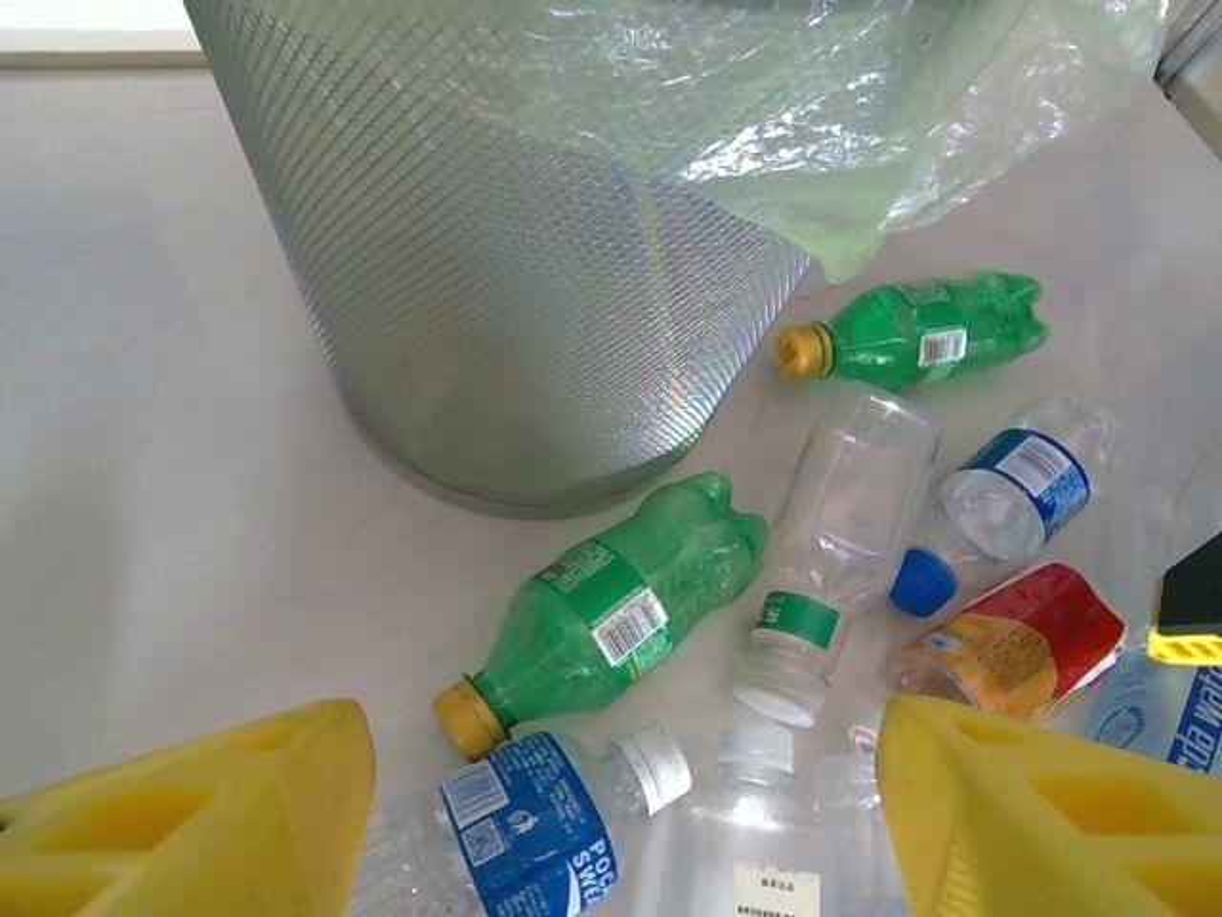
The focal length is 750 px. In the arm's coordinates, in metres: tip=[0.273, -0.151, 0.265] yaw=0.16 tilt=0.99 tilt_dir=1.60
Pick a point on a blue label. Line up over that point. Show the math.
Blue label: at (524, 816)
Spot straight below the gripper: (517, 837)
Gap right in the image: about 0.002 m
Gap up in the image: about 0.007 m
Image right, in the arm's axes = (cos(yaw), sin(yaw)) = (cos(0.16), sin(0.16)) = (0.987, 0.159)
Image up, in the arm's axes = (-sin(yaw), cos(yaw)) = (-0.159, 0.987)
Move = gap right * image right + gap up * image up = 0.002 * (0.987, 0.159) + 0.007 * (-0.159, 0.987) = (0.001, 0.007) m
Target = tip + move = (0.273, -0.151) + (0.001, 0.007) = (0.274, -0.144) m
Distance to move = sqrt(0.001^2 + 0.007^2) = 0.007 m
Lined up before the move (within 0.02 m)? 0.007 < 0.02, so yes
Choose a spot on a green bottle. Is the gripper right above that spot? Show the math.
Green bottle: at (592, 621)
Spot straight below the gripper: (517, 837)
Gap right in the image: about 0.025 m
Gap up in the image: about 0.077 m
Image right, in the arm's axes = (cos(yaw), sin(yaw)) = (cos(0.16), sin(0.16)) = (0.987, 0.159)
Image up, in the arm's axes = (-sin(yaw), cos(yaw)) = (-0.159, 0.987)
Move = gap right * image right + gap up * image up = 0.025 * (0.987, 0.159) + 0.077 * (-0.159, 0.987) = (0.012, 0.080) m
Target = tip + move = (0.273, -0.151) + (0.012, 0.080) = (0.285, -0.071) m
Distance to move = sqrt(0.012^2 + 0.080^2) = 0.081 m
Lined up (within 0.02 m)? 0.081 >= 0.02, so no
